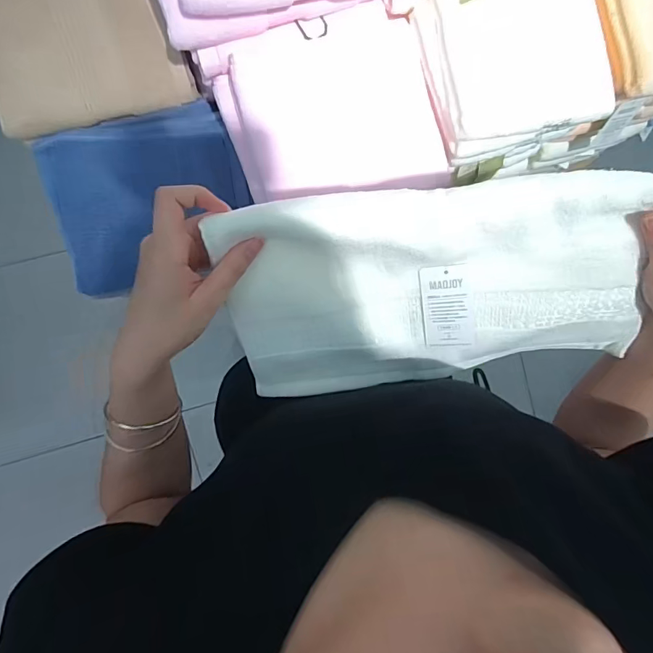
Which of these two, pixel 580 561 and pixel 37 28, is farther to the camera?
pixel 37 28

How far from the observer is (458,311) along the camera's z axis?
0.34 m

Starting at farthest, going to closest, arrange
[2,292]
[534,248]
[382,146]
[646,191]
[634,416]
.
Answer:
[2,292] > [382,146] > [634,416] > [534,248] > [646,191]

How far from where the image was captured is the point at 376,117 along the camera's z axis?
1.418 feet

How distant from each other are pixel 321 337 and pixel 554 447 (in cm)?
18.5

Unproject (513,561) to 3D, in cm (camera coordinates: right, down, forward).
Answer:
(9.0, 11.1, 22.0)

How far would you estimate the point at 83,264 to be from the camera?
46.8cm

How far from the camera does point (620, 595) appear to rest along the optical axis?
0.20 meters

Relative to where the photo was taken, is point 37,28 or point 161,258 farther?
point 37,28

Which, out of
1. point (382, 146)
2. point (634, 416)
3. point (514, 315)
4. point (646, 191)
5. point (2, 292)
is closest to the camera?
point (646, 191)

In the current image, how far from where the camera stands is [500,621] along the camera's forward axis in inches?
7.84

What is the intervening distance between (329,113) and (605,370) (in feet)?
1.16

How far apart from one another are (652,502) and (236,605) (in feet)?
1.01

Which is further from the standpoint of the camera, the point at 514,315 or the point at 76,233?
the point at 76,233

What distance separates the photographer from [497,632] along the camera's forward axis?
0.644ft

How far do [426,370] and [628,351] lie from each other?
0.17 m

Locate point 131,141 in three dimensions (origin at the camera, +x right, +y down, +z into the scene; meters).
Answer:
(-0.209, -0.201, 0.455)

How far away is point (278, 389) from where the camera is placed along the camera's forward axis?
40.1cm

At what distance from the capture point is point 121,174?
1.514 ft

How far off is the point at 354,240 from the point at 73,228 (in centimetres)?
33.1

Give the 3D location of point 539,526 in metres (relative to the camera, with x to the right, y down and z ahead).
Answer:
(0.111, 0.102, 0.235)

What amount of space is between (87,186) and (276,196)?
20.6 centimetres

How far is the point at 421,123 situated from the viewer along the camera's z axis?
443mm
